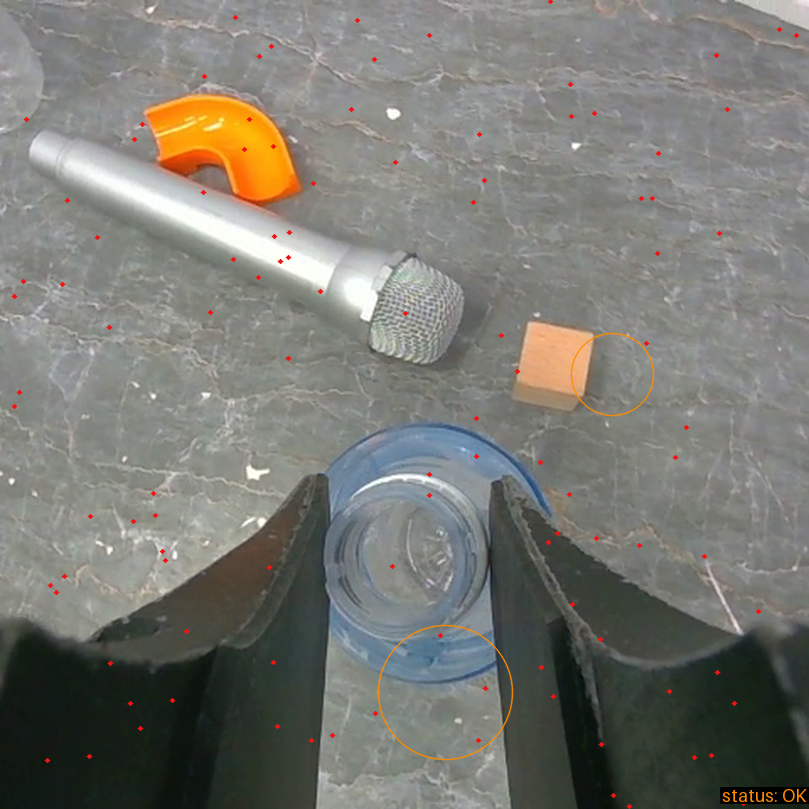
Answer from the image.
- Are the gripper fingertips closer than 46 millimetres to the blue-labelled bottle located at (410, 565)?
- Yes
